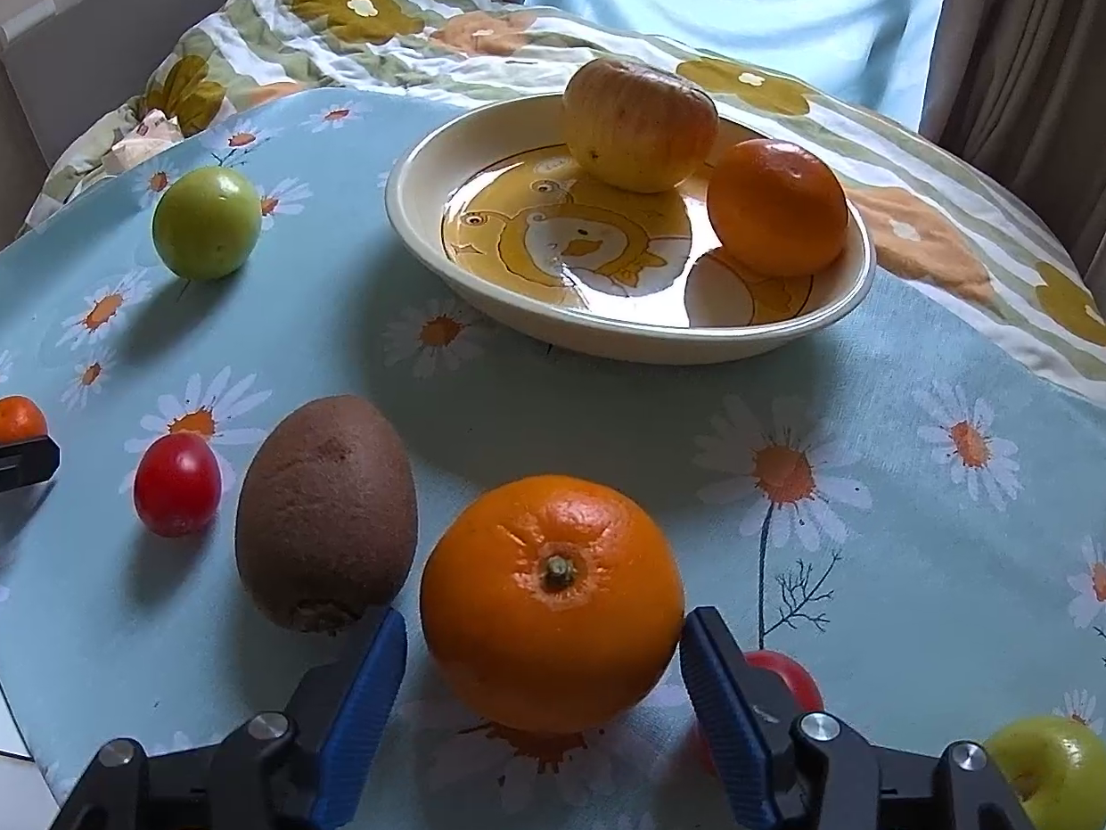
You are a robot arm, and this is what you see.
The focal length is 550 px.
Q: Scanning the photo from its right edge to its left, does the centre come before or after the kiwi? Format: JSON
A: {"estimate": "before"}
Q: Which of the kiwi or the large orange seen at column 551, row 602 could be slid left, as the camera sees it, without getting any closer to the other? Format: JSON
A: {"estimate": "the kiwi"}
